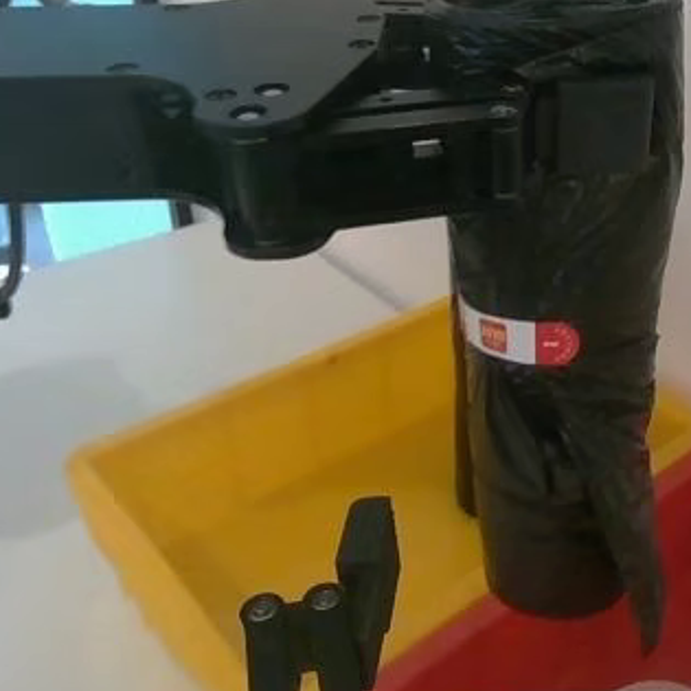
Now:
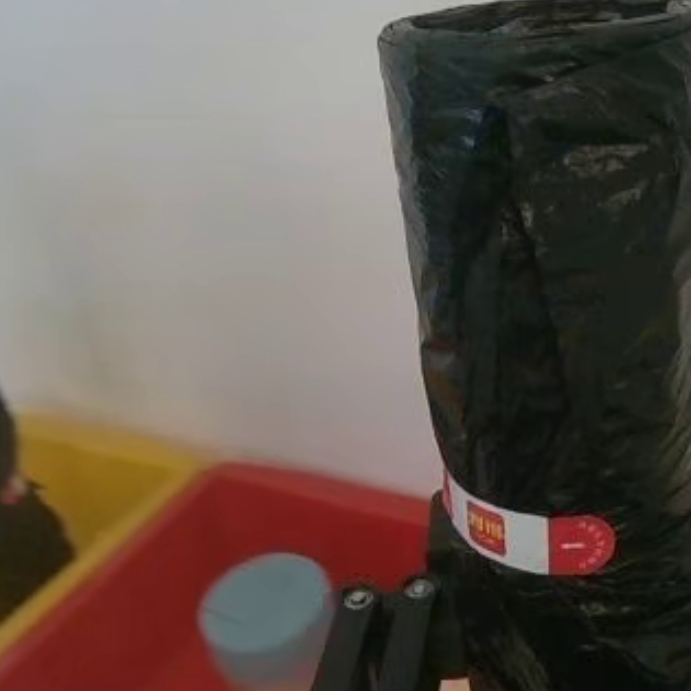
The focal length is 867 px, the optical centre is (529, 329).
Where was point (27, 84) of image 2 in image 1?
out of view
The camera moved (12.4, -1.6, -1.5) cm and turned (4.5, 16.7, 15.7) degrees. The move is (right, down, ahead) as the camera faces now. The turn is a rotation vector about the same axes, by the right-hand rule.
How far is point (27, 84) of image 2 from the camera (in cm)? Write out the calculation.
In image 1: out of view, so can't triangulate
Depth by eye ≈ 37.4 cm
